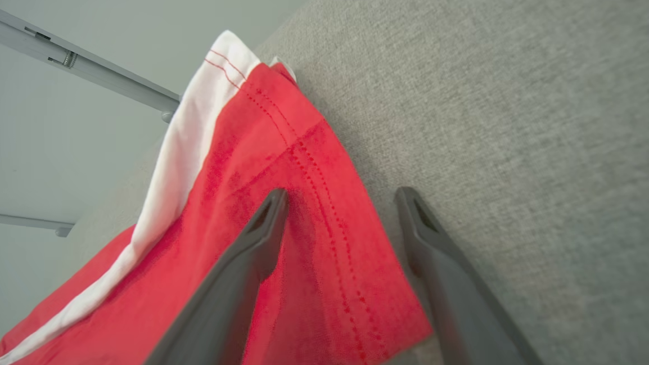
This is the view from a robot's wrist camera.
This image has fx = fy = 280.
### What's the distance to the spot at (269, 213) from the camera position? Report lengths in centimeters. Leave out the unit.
9.3

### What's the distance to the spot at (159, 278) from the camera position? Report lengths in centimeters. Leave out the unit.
14.4

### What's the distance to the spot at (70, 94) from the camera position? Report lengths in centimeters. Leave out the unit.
52.9

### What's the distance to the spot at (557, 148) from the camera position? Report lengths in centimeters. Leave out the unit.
6.7

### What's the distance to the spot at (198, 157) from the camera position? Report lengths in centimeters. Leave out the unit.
13.9

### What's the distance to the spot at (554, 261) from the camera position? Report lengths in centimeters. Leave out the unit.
6.2

